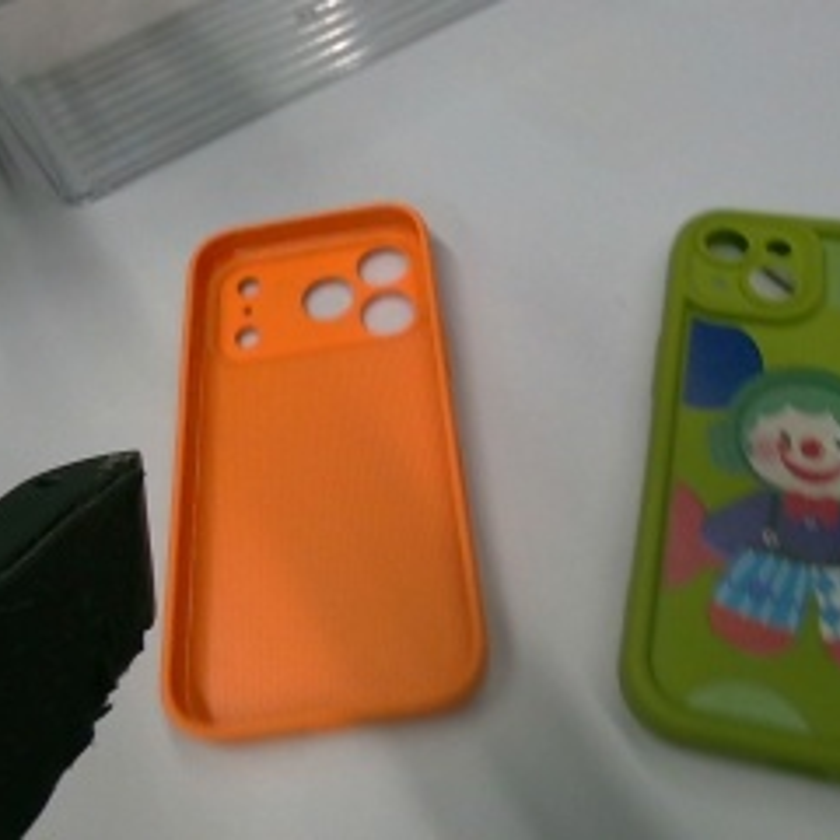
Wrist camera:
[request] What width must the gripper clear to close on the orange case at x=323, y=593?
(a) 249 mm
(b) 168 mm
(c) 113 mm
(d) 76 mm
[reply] (d) 76 mm
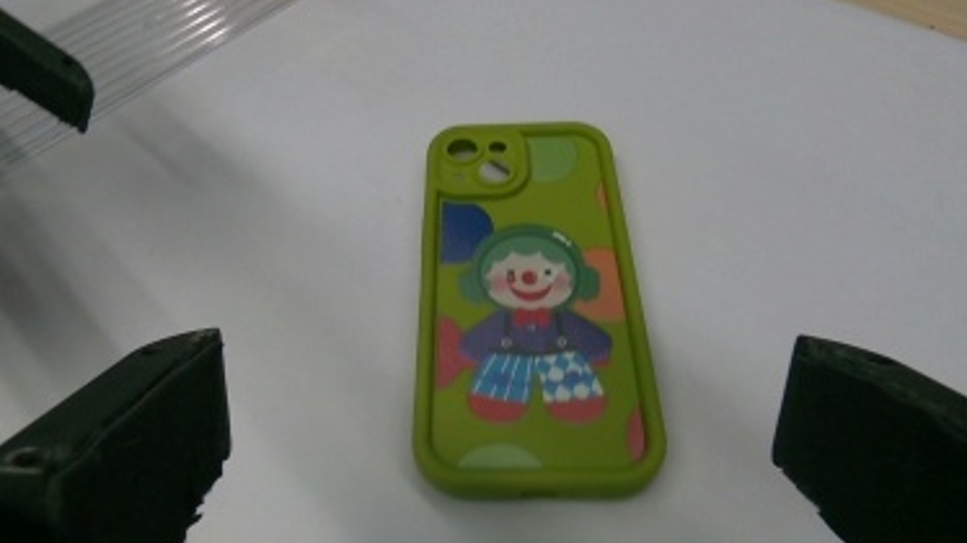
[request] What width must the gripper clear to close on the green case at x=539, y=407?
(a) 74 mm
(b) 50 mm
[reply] (a) 74 mm
